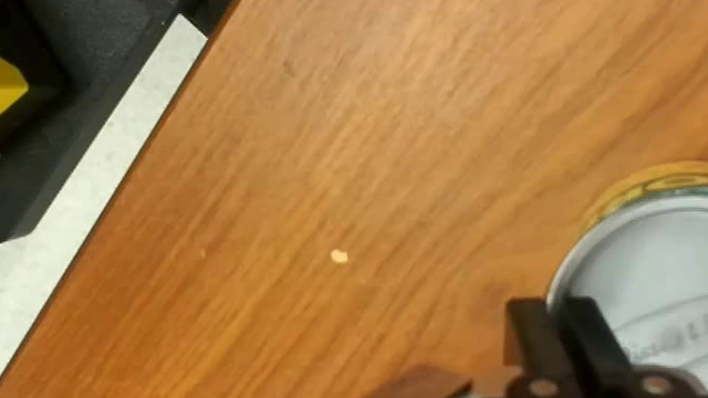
**From the camera's viewpoint, is point x=173, y=323 closer in than point x=507, y=147? Reply YES or NO.**
NO

**Can you measure point x=229, y=312 to point x=219, y=145, in centimetres?**
5.5 centimetres

**Report the depth value at point x=579, y=46. Answer in centimetres.**
22.0 centimetres

**Check: point x=363, y=166 nearer than 51 centimetres to camera? Reply YES or NO.**
YES

**Range to point x=334, y=242, in centimetres?**
25.5 centimetres

